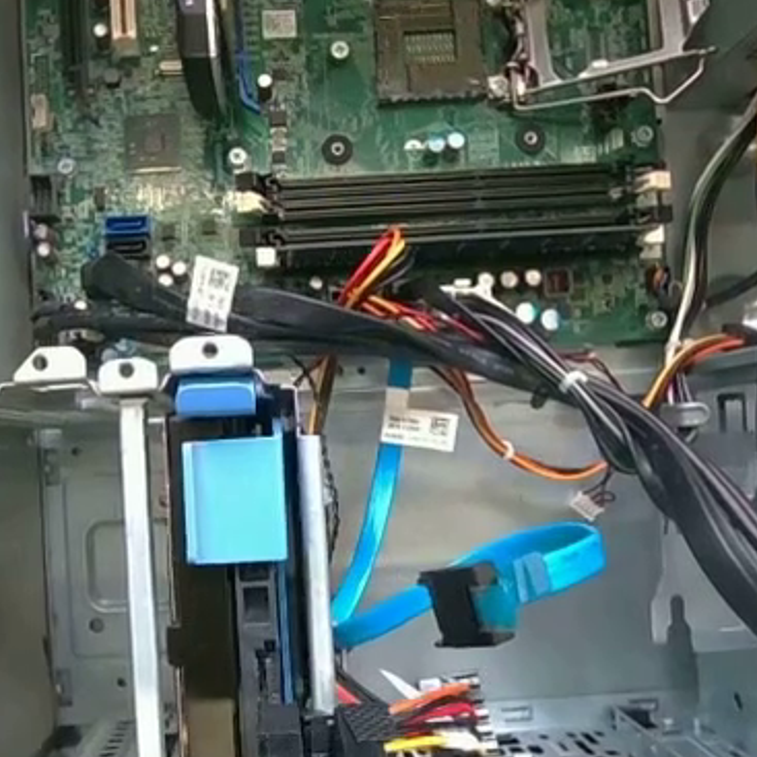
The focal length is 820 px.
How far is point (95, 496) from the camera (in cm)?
32.6
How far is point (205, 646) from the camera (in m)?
0.177
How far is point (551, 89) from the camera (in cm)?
31.2
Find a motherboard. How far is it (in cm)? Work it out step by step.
Pixel: (260, 97)
Edge pixels: (27, 135), (659, 135)
Apparent size = 659 - 27 = 632 px
Actual size ≈ 24.3 cm
Distance = focal length × actual size / apparent size = 820 × 24.3 / 632 = 31.5 cm
